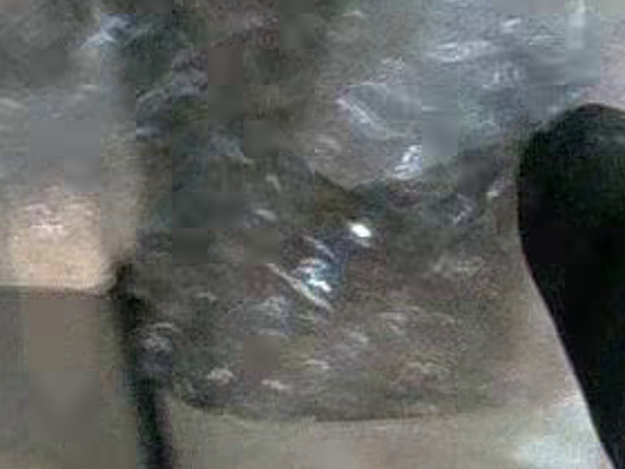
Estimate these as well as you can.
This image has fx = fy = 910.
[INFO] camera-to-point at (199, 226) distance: 12 cm.
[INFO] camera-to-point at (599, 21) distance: 10 cm.
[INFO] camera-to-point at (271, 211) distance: 12 cm.
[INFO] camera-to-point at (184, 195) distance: 12 cm.
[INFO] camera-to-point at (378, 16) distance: 10 cm.
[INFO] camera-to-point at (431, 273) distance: 12 cm.
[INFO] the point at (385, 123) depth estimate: 10 cm.
